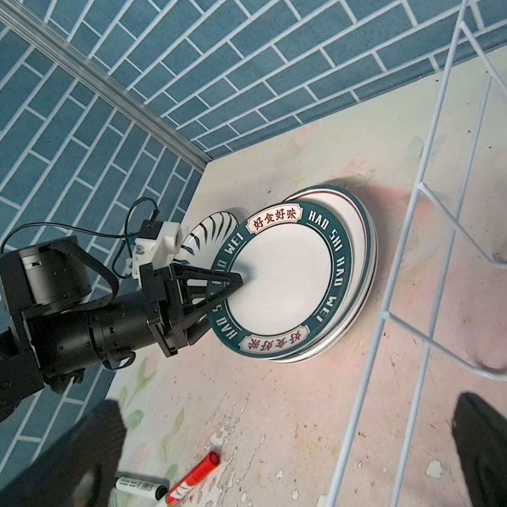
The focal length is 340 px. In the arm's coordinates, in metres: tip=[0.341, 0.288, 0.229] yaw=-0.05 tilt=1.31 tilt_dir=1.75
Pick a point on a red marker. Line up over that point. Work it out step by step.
Red marker: pixel (195, 475)
Spot straight below the gripper: (503, 493)
Gap right in the image ≈ -0.297 m
Gap up in the image ≈ 0.037 m
Image right, in the arm's axes = (cos(yaw), sin(yaw)) = (cos(-0.05), sin(-0.05)) = (0.999, -0.050)
Image up, in the arm's axes = (-sin(yaw), cos(yaw)) = (0.050, 0.999)
Move = gap right × image right + gap up × image up = -0.297 × (0.999, -0.050) + 0.037 × (0.050, 0.999) = (-0.295, 0.052) m
New position = tip + move = (0.341, 0.288) + (-0.295, 0.052) = (0.046, 0.340) m
Length of the move = √((-0.295)² + 0.052²) = 0.300 m
Lined up to begin with (within 0.02 m)? 0.300 ≥ 0.02, so no
